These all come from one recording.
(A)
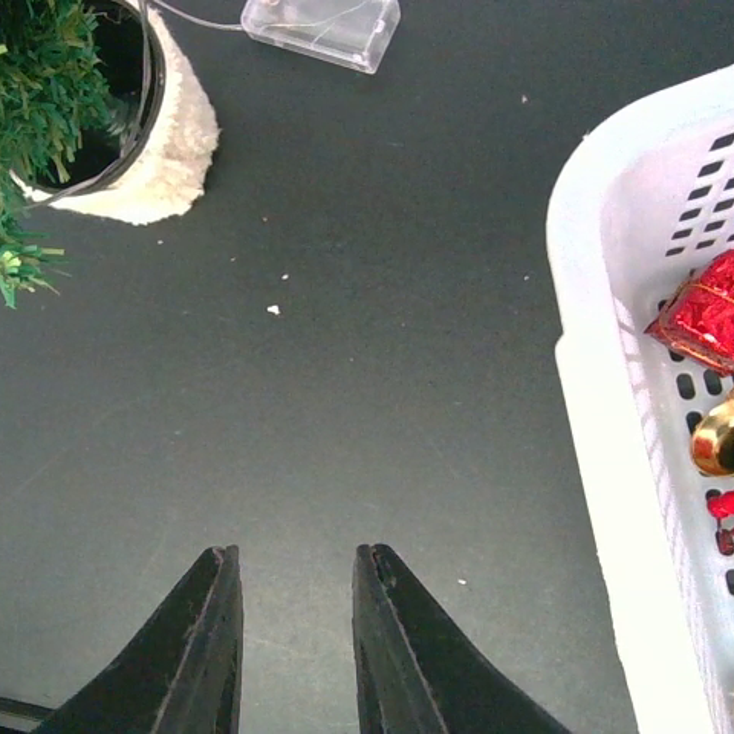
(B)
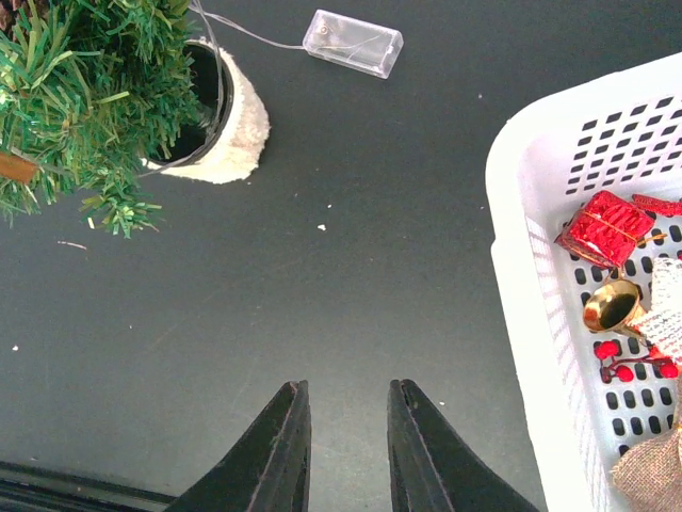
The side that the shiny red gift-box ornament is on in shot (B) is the right.
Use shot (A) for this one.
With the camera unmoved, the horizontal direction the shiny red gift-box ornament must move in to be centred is left.
